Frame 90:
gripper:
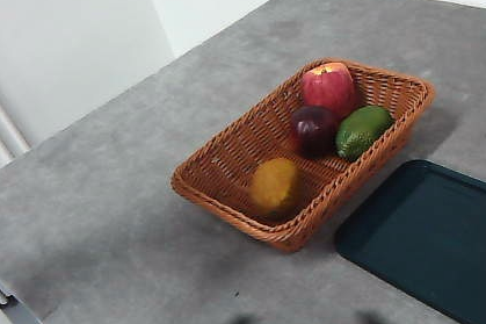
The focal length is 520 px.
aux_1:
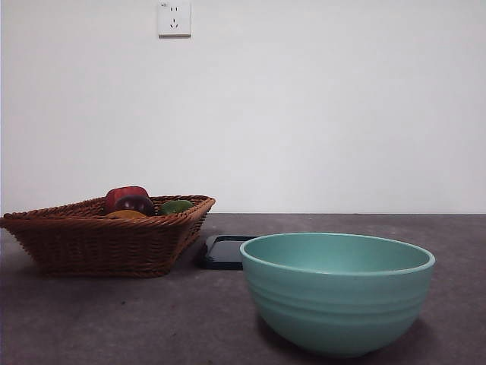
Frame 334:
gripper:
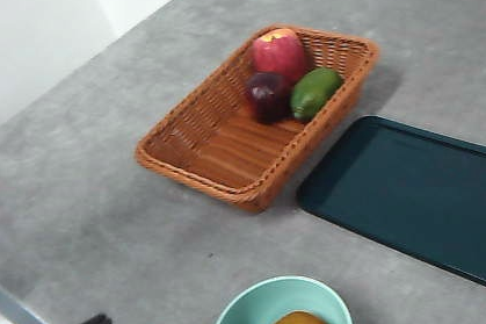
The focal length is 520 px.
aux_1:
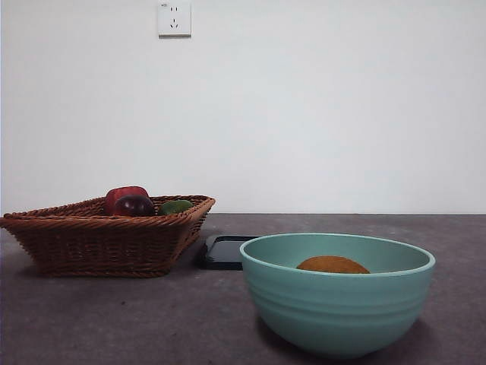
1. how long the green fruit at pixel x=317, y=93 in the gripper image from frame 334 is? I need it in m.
about 0.072 m
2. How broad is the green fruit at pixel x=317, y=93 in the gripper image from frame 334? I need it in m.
about 0.044 m
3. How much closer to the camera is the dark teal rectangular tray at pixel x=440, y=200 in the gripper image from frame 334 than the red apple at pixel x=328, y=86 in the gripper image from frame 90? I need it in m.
0.091 m
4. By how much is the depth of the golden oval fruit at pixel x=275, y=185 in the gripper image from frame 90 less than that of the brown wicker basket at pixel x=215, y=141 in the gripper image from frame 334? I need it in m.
0.128 m
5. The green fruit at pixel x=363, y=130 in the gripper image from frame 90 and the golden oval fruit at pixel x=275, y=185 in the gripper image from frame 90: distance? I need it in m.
about 0.123 m
